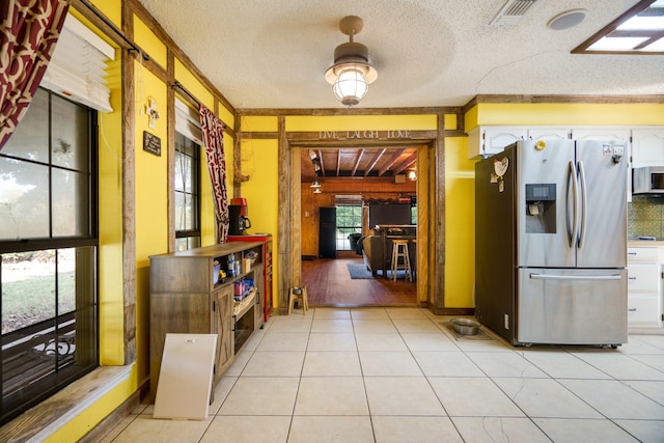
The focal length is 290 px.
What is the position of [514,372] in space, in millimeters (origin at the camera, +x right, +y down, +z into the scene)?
(1451, 1208, 2342)

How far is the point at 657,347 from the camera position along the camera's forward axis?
9.22 ft

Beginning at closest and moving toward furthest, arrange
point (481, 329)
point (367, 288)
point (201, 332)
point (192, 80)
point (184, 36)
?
point (201, 332), point (184, 36), point (192, 80), point (481, 329), point (367, 288)

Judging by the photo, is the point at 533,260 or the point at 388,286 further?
the point at 388,286

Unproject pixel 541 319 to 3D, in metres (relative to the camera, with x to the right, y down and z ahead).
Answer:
(1.95, 0.91, 2.74)

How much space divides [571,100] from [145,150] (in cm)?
442

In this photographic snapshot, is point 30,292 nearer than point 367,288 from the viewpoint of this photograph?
Yes

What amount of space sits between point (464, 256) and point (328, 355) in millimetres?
2220

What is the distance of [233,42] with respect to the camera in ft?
7.86

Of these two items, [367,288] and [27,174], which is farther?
[367,288]

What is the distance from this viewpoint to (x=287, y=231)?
3.88 meters

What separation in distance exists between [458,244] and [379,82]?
7.23 ft

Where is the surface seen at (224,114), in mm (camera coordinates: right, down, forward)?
(-1294, -1288, 3541)

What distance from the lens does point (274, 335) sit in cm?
308

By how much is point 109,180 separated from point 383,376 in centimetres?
234

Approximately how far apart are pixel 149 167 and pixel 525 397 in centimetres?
306

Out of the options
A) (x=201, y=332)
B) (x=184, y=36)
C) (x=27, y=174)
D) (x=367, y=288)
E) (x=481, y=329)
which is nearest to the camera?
(x=27, y=174)

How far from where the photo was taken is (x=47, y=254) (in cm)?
154

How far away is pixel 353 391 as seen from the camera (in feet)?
6.77

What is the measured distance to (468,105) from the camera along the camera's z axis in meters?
3.67

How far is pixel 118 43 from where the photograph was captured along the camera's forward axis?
1.78 metres

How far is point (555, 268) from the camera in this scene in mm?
2744

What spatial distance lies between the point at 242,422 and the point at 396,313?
8.16 ft
